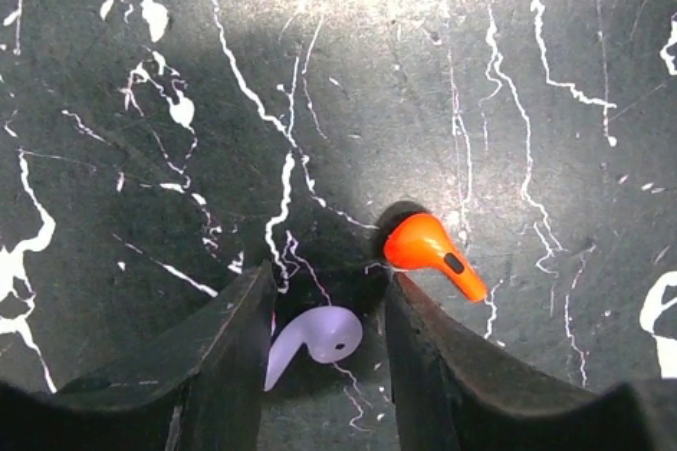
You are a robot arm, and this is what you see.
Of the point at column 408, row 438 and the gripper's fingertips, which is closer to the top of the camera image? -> The gripper's fingertips
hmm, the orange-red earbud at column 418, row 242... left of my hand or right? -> Right
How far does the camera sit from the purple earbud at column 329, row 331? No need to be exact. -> 0.15 meters
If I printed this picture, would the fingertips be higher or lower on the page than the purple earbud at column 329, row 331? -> Higher
